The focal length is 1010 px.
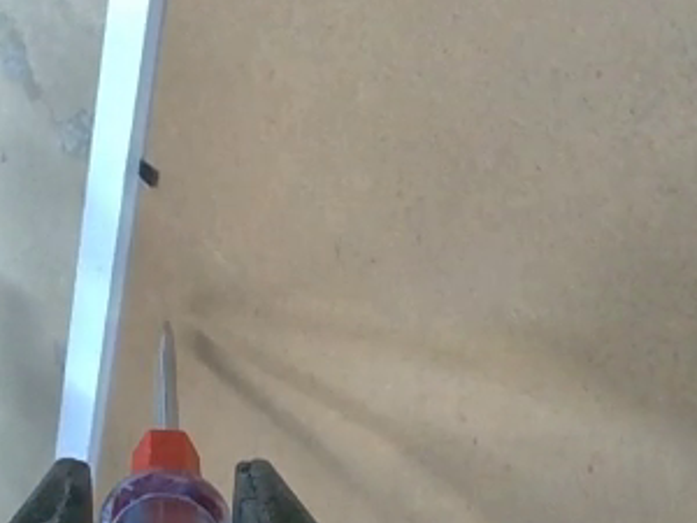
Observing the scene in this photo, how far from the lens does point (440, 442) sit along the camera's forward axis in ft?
0.644

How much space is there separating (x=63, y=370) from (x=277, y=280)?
0.108 metres

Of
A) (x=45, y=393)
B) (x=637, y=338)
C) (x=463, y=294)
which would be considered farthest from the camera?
(x=45, y=393)

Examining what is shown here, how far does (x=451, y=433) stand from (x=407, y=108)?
61 millimetres

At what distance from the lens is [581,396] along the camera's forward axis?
176mm

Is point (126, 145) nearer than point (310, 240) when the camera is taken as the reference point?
No

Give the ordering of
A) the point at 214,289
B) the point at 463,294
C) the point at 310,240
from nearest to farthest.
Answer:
1. the point at 463,294
2. the point at 310,240
3. the point at 214,289

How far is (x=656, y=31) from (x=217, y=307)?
115 mm

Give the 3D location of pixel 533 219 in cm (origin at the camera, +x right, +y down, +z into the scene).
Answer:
(3.0, -0.6, 17.8)

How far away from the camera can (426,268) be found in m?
0.194

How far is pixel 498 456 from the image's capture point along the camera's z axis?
7.40 inches

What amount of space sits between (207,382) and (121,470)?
55 millimetres

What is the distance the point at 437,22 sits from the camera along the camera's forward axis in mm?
186

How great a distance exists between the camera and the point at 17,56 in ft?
0.952

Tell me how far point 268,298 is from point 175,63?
0.061m

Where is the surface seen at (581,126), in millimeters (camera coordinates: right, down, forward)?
(36, -21, 170)

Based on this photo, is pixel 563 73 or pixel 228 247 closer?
pixel 563 73

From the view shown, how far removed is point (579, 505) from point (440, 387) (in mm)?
33

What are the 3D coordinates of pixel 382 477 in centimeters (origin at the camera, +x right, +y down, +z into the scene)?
(0.7, 4.4, 20.7)

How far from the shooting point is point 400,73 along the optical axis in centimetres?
19.3

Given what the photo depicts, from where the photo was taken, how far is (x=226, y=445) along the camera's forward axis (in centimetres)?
24.0

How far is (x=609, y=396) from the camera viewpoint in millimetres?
172
